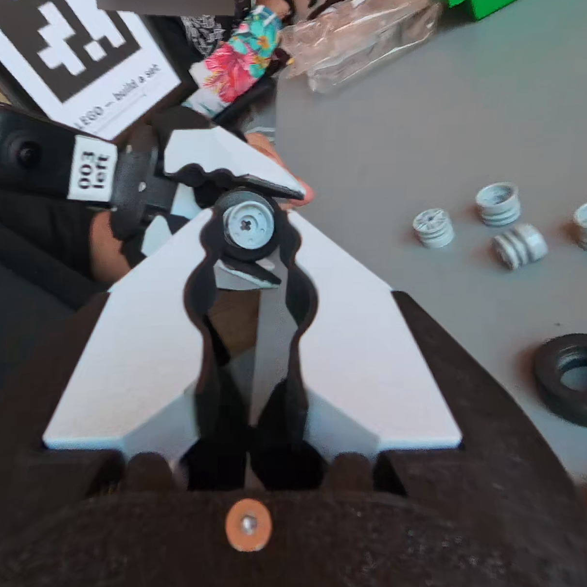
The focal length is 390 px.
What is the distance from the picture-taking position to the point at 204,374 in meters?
0.074

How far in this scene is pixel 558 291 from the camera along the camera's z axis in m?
0.178

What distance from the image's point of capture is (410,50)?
1.350 feet

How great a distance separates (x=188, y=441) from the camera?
0.074m

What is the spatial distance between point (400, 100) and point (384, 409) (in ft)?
1.150

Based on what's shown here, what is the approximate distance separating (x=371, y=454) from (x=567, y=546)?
0.084ft

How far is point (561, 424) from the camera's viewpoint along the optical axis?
0.150 meters

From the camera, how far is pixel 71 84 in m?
0.439

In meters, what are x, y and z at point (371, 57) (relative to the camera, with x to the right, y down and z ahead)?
(0.084, -0.266, 0.422)

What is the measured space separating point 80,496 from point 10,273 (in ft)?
0.924

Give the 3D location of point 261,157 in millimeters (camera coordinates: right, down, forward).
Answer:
(-14, -58, 158)

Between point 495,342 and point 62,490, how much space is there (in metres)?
0.169

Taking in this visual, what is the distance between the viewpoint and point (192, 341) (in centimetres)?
8.1

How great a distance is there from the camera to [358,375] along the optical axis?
0.254ft

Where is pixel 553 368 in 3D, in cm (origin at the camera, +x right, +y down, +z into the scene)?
(8.8, 2.4, 14.8)

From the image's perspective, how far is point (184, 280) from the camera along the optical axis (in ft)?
0.313
